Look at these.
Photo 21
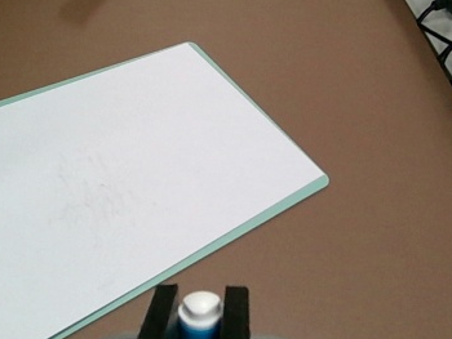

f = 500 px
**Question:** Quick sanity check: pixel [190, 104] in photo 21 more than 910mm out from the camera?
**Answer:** nope

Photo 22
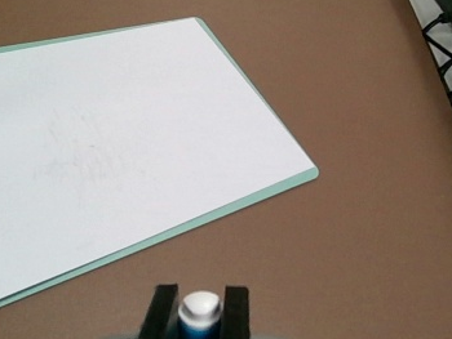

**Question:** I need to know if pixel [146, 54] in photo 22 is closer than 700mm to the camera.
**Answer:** yep

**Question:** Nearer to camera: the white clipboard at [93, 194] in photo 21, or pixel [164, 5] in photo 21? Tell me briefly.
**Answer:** The nearer one is the white clipboard at [93, 194] in photo 21.

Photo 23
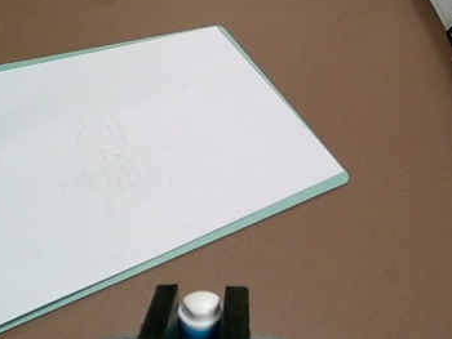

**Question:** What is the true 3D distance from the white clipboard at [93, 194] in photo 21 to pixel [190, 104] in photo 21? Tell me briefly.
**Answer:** About 133mm apart.

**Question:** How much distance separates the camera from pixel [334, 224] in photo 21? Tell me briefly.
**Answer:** Roughly 409mm.

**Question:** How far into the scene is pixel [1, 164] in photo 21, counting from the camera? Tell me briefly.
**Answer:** It's roughly 398mm from the lens.

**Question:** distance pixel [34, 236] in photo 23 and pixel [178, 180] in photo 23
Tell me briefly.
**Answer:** ~110mm

